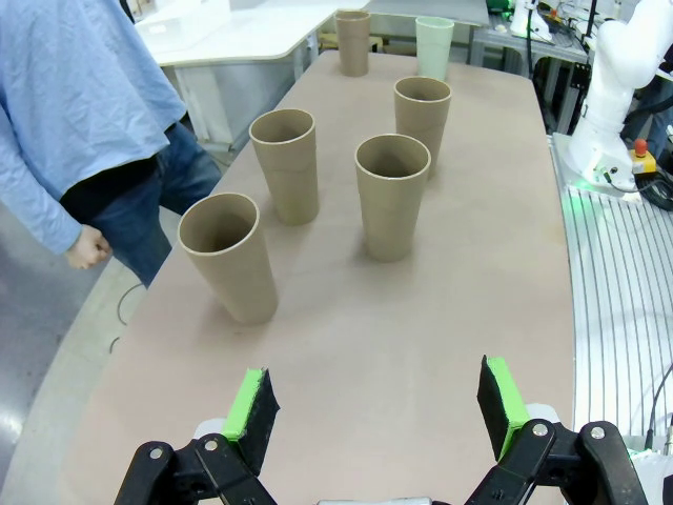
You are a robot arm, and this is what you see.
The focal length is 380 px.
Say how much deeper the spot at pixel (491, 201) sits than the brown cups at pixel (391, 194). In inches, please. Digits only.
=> 7
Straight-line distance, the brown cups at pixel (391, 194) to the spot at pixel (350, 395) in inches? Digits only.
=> 9
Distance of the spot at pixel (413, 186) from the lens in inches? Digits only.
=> 16
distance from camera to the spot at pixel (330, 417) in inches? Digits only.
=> 16
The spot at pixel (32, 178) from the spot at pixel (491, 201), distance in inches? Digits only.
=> 32
